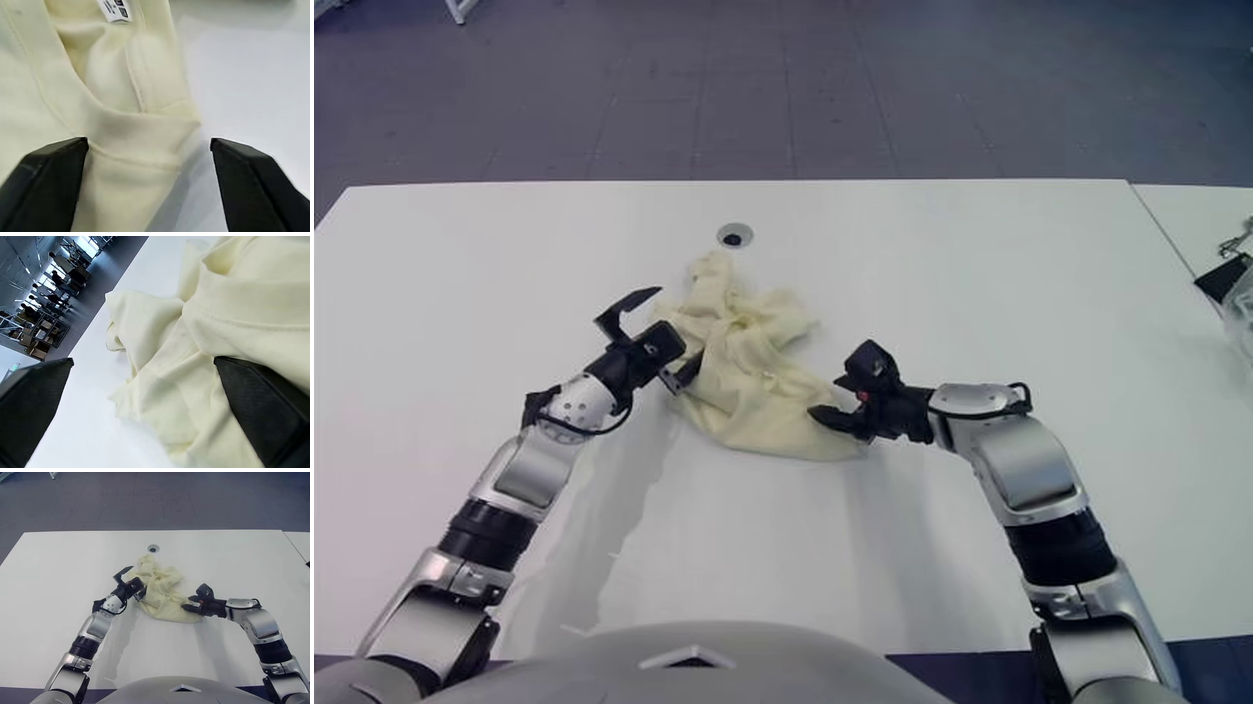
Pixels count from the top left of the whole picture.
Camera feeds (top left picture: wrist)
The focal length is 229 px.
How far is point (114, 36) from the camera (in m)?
0.125
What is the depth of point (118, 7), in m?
0.131
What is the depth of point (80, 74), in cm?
12.1
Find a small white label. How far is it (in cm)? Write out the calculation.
Position in the image: (112, 7)
Endpoints: (100, 9), (129, 7)
Size in pixels = sqrt((129 - 100)^2 + (9 - 7)^2) = 29 px
True size ≈ 1.6 cm
Depth = focal length * true size / size in pixels = 229 * 1.6 / 29 = 12.6 cm
